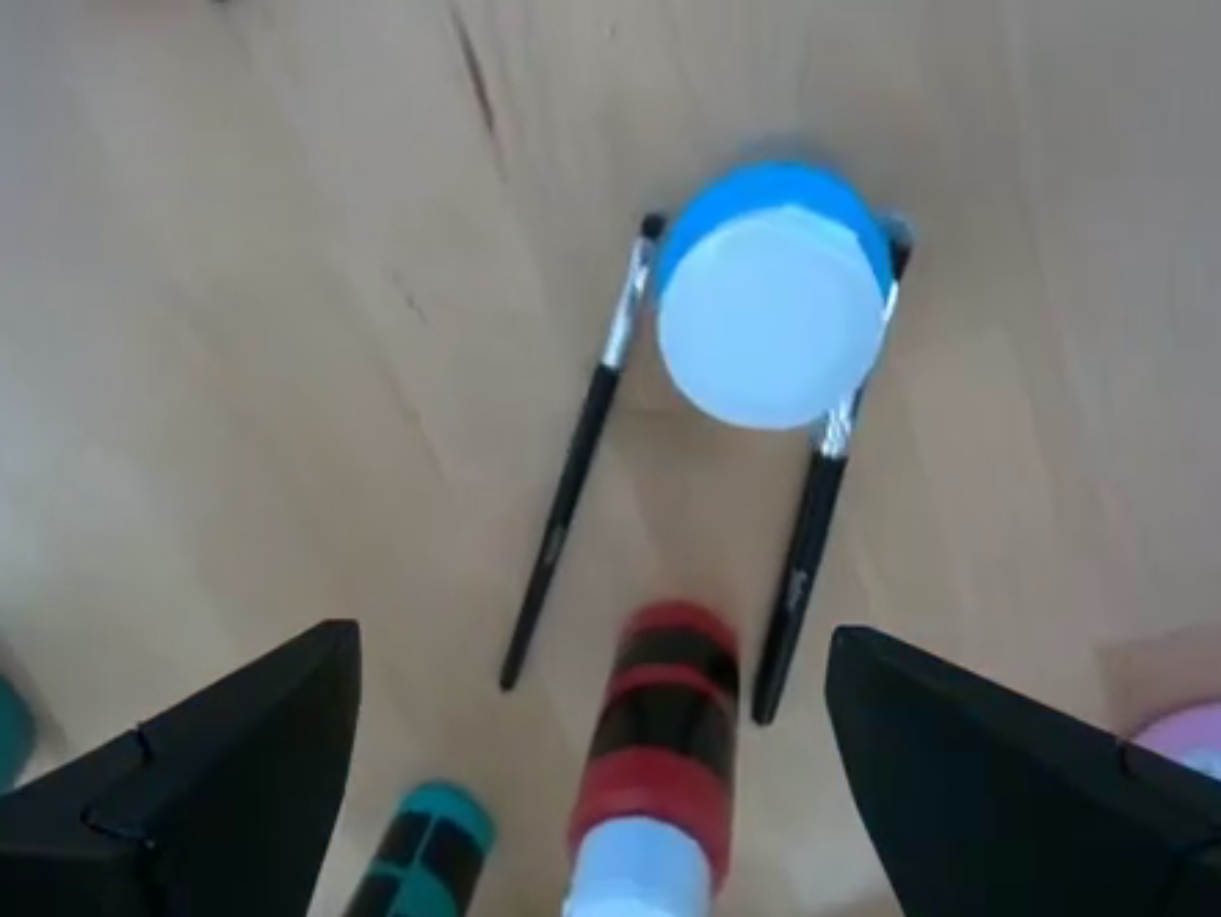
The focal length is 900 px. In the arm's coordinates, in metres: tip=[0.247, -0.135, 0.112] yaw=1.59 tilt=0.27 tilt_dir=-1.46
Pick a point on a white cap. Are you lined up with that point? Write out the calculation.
White cap: at (639, 896)
Spot straight below the gripper: (683, 407)
Offset right in the image ≈ 0.006 m (measured parallel to the ground, though from here the point appears left of the landing spot)
Offset up in the image ≈ -0.066 m
Image right, in the arm's axes = (cos(yaw), sin(yaw)) = (cos(1.59), sin(1.59)) = (-0.019, 1.000)
Image up, in the arm's axes = (-sin(yaw), cos(yaw)) = (-1.000, -0.019)
Move = offset right * image right + offset up * image up = 0.006 * (-0.019, 1.000) + (-0.066) * (-1.000, -0.019) = (0.066, 0.007) m
New position = tip + move = (0.247, -0.135) + (0.066, 0.007) = (0.313, -0.128) m
Length of the move = sqrt(0.066^2 + 0.007^2) = 0.066 m
Lined up (within 0.02 m)? 0.066 >= 0.02, so no
